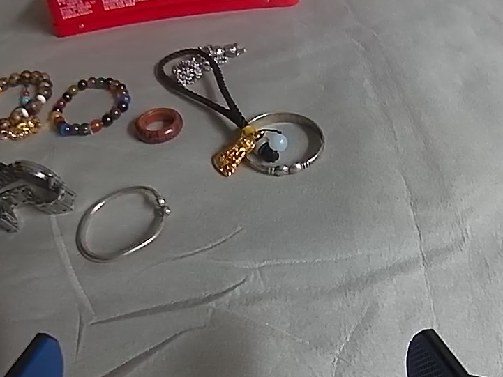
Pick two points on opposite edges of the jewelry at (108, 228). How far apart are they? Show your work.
Physical size ≈ 5.2 cm
Opposite edges: (76, 245), (166, 200)
Size in the image = sqrt((166 - 76)^2 + (245 - 200)^2) = 101 px
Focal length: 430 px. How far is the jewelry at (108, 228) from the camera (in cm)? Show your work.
Distance = focal length * physical size / size in the image = 430 * 5.2 / 101 = 22.1 cm
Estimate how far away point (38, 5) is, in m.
0.455
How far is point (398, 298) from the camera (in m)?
0.176
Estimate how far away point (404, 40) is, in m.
0.317
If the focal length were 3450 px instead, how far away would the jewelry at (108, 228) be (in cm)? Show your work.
Distance = focal length * physical size / size in the image = 3450 * 5.2 / 101 = 177.6 cm
